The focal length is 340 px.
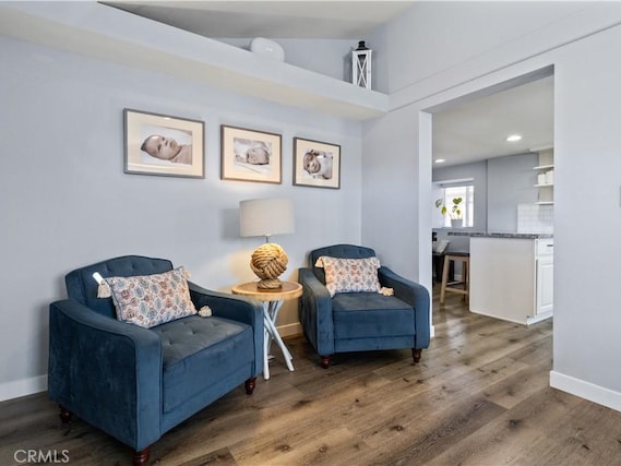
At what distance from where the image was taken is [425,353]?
2.76 metres

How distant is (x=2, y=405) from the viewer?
184 cm

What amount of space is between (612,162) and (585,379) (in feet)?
4.13

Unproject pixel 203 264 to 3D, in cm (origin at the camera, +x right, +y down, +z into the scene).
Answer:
(-85, 25, 262)

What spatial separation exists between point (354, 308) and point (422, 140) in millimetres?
1653

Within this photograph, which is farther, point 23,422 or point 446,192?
point 446,192

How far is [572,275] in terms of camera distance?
6.89 ft

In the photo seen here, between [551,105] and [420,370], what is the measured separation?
3047mm

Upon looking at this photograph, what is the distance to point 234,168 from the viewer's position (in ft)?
9.01

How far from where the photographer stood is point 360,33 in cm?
336

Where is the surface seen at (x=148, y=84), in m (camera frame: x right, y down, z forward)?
(-1.15, -1.06, 2.35)

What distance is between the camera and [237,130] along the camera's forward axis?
2.74m

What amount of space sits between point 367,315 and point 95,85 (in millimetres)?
2408

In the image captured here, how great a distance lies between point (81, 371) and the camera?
1.52m

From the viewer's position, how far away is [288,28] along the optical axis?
2946mm

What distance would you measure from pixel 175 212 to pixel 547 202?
5437 mm

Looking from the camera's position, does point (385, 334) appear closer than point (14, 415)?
No

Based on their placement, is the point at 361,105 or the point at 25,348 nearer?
the point at 25,348

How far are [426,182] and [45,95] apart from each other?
9.55 ft

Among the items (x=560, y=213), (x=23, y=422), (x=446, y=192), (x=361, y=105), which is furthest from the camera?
(x=446, y=192)

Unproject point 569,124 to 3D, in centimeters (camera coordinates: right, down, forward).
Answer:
(155, -65, 209)

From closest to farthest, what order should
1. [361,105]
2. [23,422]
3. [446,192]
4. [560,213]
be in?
[23,422], [560,213], [361,105], [446,192]

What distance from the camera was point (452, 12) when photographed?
2716 mm
